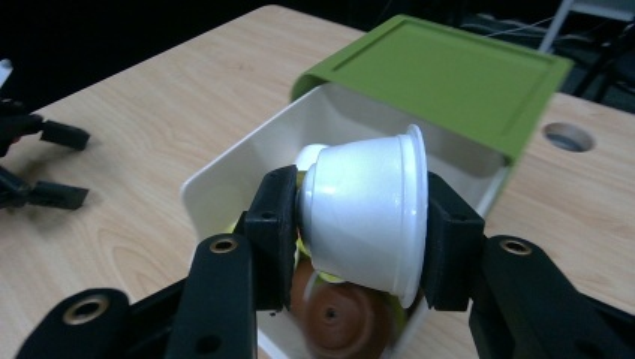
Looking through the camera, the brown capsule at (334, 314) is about 157 millimetres away.
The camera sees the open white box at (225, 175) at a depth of 199 millimetres.
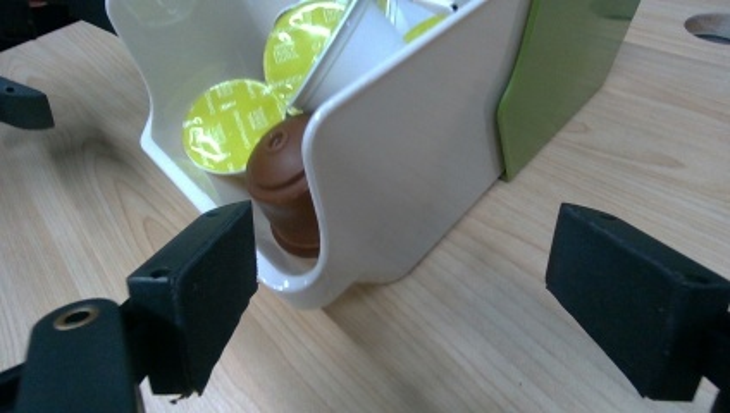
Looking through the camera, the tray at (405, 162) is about 119 millimetres away.
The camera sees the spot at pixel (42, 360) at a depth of 50 millimetres.
